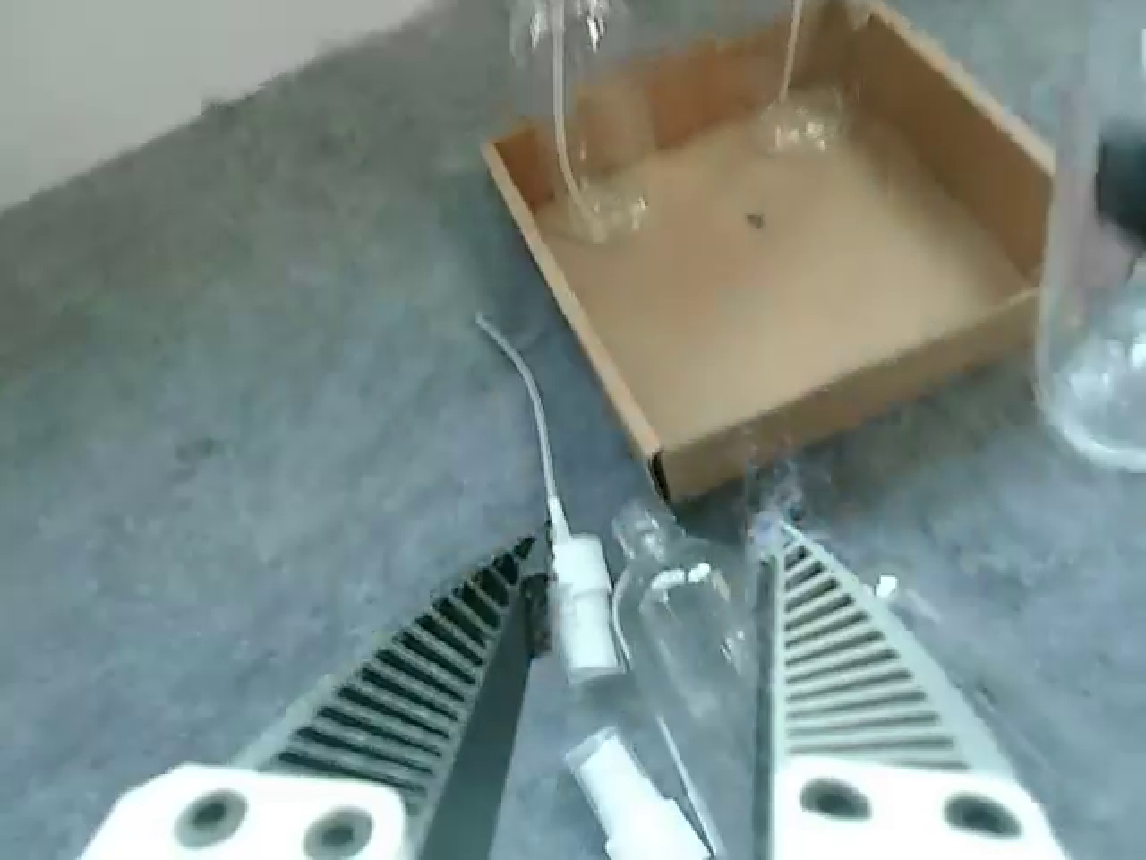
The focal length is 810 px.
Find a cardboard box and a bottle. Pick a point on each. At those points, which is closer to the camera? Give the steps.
Cardboard box: pixel (794, 294), depth: about 28.7 cm
Bottle: pixel (683, 595), depth: about 24.7 cm
Compare the depths: 24.7 < 28.7
Answer: bottle
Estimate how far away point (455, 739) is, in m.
0.088
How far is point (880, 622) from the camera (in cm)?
9.8
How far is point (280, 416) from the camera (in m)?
0.309
